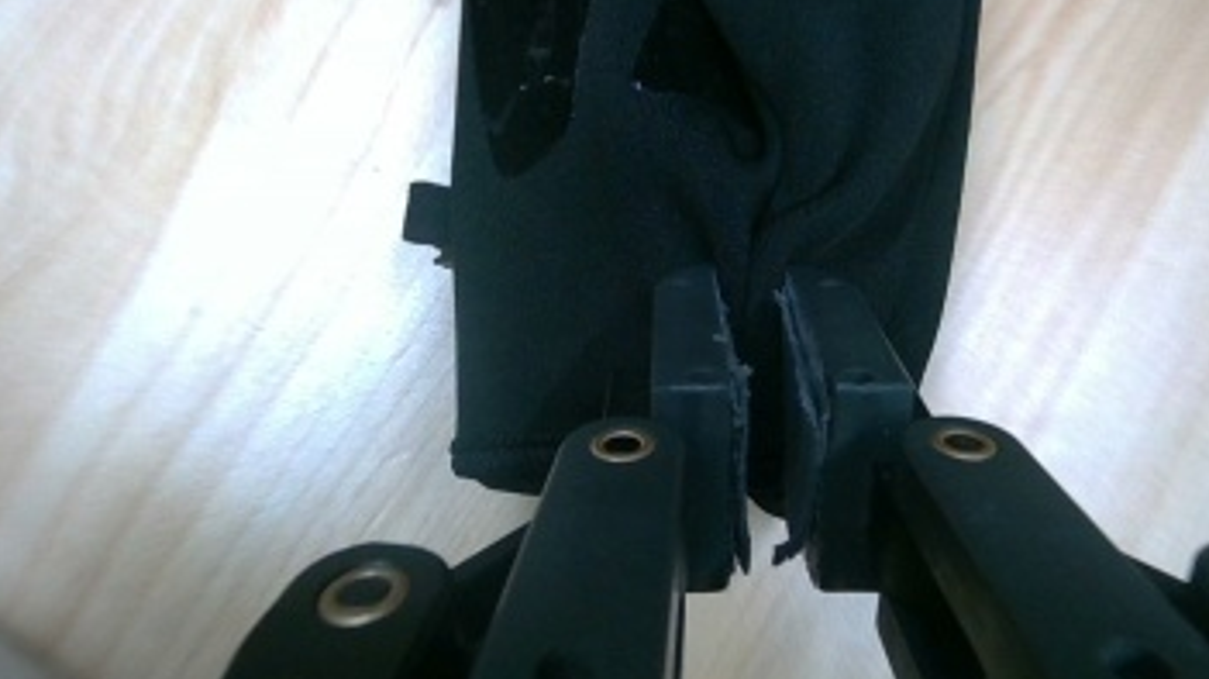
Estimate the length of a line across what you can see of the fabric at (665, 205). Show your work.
Physical size ~ 7.6 cm
Opposite edges: (448, 191), (957, 226)
Apparent size = sqrt((957 - 448)**2 + (226 - 191)**2) = 510 px
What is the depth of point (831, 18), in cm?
10.0
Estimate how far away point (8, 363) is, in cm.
13.5
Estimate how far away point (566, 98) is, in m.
0.096
